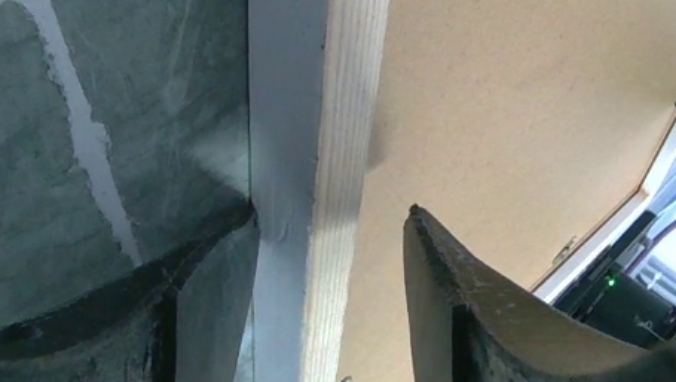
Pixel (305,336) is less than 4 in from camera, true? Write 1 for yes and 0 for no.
0
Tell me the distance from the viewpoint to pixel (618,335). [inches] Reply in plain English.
Its depth is about 21.9 in.
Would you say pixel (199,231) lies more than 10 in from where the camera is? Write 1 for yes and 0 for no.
0
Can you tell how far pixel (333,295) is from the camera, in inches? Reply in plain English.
6.3 in from the camera.
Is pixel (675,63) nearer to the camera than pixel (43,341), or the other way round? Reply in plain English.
The nearer one is pixel (43,341).
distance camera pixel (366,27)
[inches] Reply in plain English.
Maybe 4.3 in.
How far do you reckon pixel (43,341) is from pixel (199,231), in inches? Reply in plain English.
About 2.7 in, straight-line.
